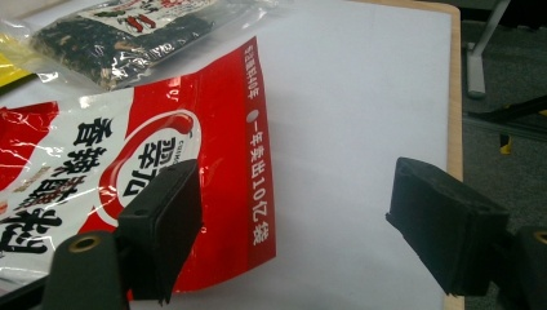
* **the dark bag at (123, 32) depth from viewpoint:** 265 millimetres
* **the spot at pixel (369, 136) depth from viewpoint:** 201 millimetres
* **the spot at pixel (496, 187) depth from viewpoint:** 993 millimetres
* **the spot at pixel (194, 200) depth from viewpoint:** 90 millimetres
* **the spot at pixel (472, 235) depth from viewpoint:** 66 millimetres
